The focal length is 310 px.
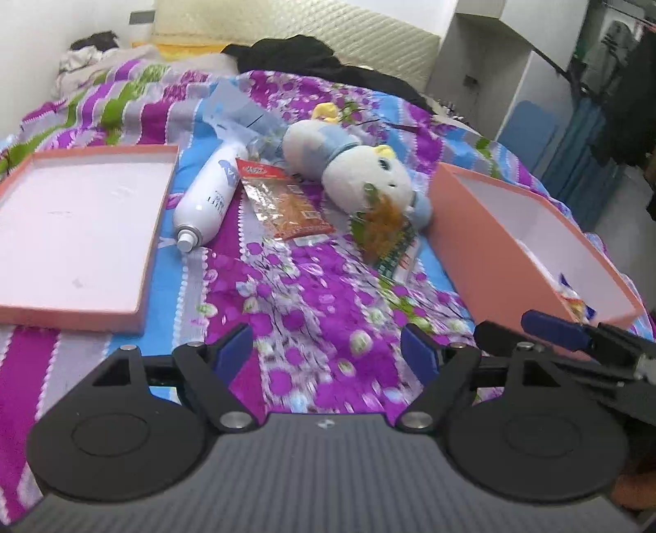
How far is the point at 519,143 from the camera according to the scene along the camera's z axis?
1.563 metres

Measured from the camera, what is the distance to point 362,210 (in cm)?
38.4

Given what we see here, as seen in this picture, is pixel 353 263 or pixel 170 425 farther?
pixel 353 263

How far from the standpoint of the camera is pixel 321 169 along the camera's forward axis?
451 millimetres

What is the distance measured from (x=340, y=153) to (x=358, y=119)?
25.9cm

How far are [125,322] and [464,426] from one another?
255 millimetres

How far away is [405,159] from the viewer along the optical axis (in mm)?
686

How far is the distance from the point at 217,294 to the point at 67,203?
0.286 m

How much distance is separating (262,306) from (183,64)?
3.224 feet

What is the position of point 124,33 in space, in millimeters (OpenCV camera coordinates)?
(-1292, -1422, 1225)

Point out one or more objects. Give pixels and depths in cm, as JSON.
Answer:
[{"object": "white spray bottle", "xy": [209, 197], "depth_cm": 33.3}]

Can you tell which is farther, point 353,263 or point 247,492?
point 353,263

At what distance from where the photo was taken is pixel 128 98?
51.8 centimetres

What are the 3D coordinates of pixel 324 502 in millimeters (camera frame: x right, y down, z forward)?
(0, 40, 38)

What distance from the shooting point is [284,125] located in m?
0.549

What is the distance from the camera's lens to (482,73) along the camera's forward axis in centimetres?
175.4

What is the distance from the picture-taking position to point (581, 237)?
1.448 ft

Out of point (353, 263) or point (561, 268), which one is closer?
point (353, 263)
